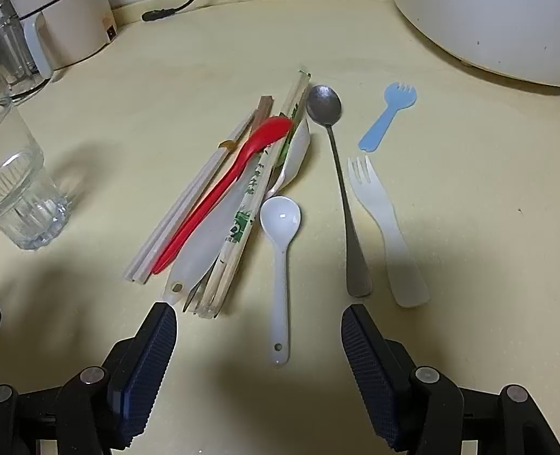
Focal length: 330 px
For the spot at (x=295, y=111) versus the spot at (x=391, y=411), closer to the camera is the spot at (x=391, y=411).
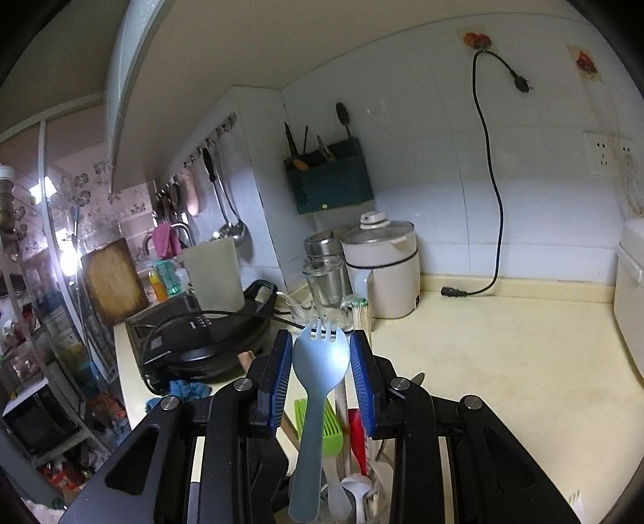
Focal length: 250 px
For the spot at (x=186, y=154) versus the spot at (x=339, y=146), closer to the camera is the spot at (x=339, y=146).
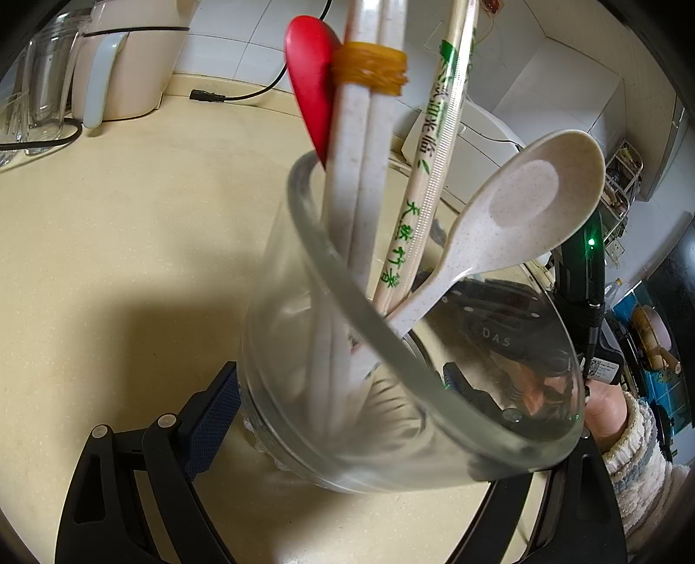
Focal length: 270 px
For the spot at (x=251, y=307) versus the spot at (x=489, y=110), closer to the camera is the spot at (x=251, y=307).
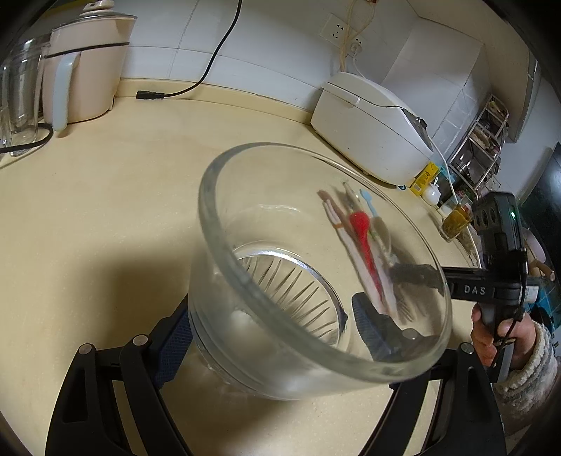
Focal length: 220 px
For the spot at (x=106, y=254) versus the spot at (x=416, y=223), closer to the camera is the spot at (x=106, y=254).
